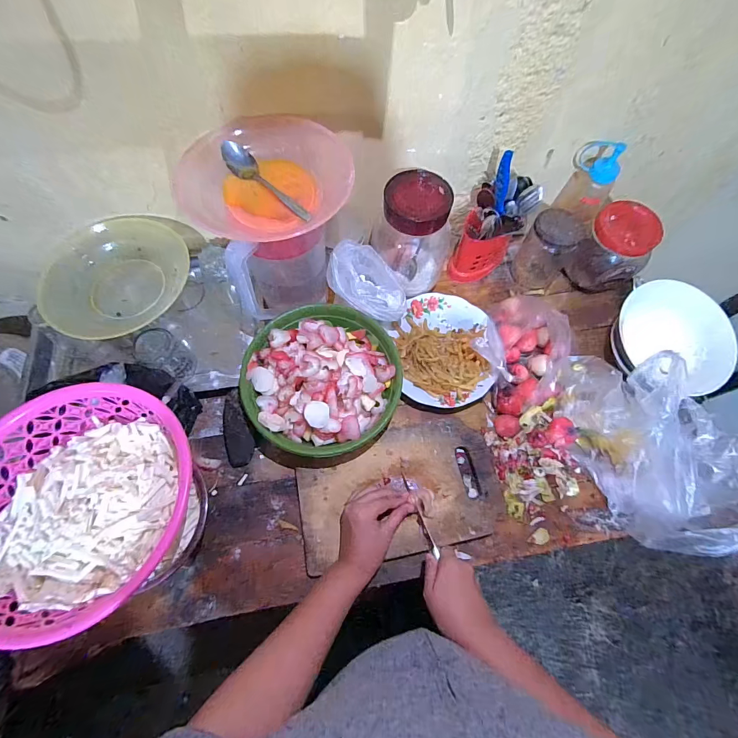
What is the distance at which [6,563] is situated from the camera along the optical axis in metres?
0.404

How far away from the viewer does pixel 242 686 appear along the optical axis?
365 mm

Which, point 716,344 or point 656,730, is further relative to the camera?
point 656,730

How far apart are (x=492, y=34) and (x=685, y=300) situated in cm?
49.3

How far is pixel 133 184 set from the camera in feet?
1.938

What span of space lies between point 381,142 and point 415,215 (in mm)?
133

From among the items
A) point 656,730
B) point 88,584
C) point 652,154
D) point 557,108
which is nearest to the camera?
point 88,584

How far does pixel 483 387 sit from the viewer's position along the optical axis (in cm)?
61.1

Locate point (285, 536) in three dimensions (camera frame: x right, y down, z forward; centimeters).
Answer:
(-12.3, 24.7, 54.5)

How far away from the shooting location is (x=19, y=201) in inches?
23.86

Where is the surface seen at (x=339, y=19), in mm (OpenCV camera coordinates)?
(-33, -401, 424)

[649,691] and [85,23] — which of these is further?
[649,691]

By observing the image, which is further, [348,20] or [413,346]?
[413,346]

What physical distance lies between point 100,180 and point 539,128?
69.6cm

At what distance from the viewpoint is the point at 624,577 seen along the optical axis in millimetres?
1262

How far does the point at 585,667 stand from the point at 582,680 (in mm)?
37

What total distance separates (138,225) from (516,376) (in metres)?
0.684

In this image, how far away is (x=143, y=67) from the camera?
0.450 m

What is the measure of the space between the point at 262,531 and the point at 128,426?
0.236 metres

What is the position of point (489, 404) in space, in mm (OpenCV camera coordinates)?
(205, 60, 631)

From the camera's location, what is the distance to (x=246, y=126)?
50.6cm

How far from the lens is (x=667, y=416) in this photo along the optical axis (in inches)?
18.17

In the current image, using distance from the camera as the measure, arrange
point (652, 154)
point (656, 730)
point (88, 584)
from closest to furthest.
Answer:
point (88, 584) < point (652, 154) < point (656, 730)
